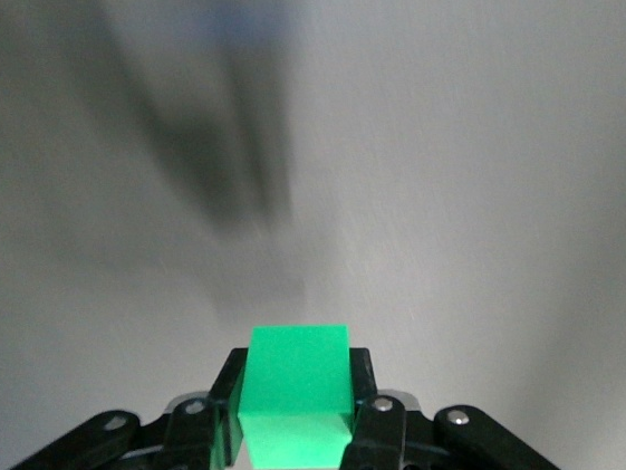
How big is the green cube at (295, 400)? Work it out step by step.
True size ≈ 4.6 cm
Edges: (295, 325), (295, 468)
Apparent size = 468 - 325 = 143 px
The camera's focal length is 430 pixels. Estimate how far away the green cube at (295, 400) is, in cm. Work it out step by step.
Depth = focal length × true size / apparent size = 430 × 4.6 / 143 = 13.8 cm
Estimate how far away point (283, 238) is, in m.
0.199
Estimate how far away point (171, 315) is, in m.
0.218
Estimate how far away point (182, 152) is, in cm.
16.7
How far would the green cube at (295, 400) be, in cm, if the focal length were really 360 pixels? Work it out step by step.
Depth = focal length × true size / apparent size = 360 × 4.6 / 143 = 11.6 cm
